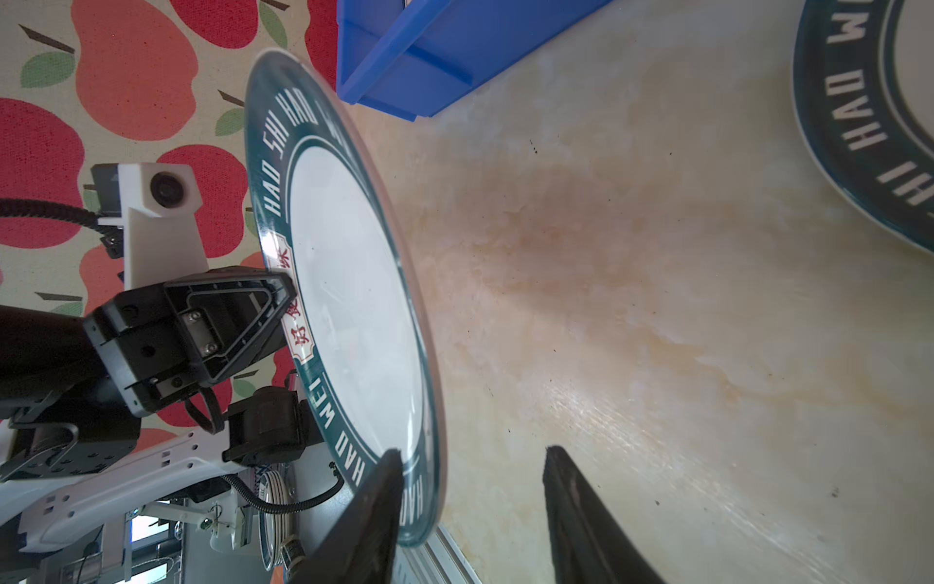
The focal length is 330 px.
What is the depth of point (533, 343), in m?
0.251
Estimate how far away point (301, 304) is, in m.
0.198
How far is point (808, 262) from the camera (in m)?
0.140
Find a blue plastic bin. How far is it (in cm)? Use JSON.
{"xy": [416, 55], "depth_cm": 24.3}
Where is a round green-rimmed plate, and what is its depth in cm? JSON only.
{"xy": [355, 323], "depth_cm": 15.1}
